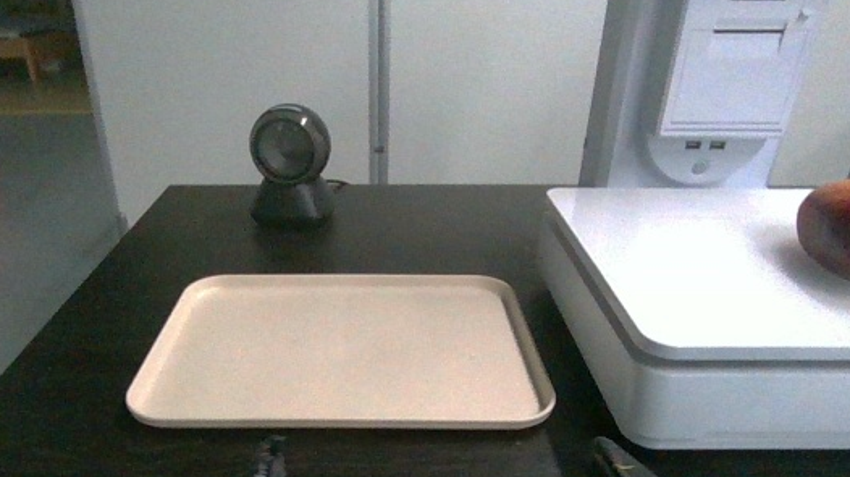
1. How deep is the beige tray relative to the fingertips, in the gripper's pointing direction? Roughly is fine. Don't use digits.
Three hundred seventy millimetres.
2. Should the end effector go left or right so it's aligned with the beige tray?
Left.
